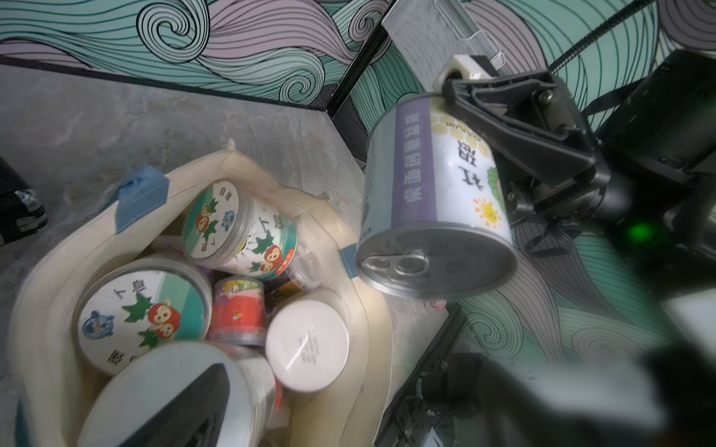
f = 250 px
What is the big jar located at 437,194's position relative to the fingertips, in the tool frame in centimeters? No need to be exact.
right 4 centimetres, then up 5 centimetres, then forward 4 centimetres
